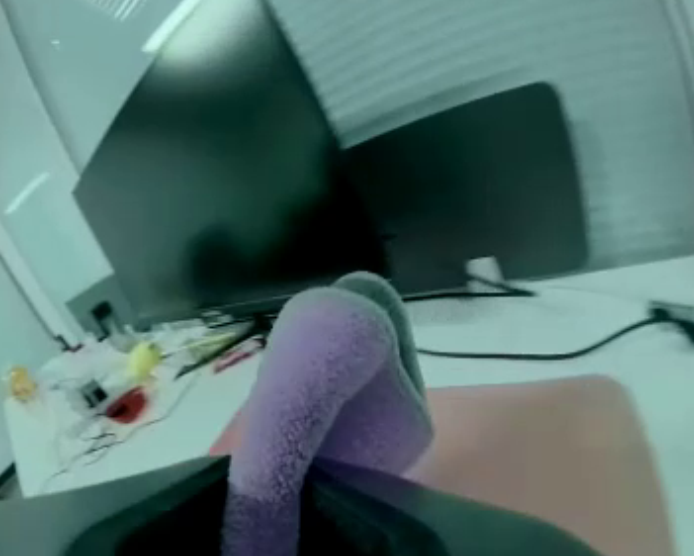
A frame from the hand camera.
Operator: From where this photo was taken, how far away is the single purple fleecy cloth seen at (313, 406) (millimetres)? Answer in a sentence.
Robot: The single purple fleecy cloth seen at (313, 406) is at a depth of 73 mm.
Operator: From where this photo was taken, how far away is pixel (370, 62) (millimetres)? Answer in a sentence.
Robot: Pixel (370, 62) is at a depth of 406 mm.
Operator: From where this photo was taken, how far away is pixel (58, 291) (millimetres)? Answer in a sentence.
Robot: Pixel (58, 291) is at a depth of 1204 mm.
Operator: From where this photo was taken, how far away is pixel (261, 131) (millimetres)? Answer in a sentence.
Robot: Pixel (261, 131) is at a depth of 297 mm.
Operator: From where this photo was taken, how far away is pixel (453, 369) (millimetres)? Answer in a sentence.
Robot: Pixel (453, 369) is at a depth of 346 mm.
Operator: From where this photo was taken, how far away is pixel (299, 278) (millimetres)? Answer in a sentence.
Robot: Pixel (299, 278) is at a depth of 369 mm.
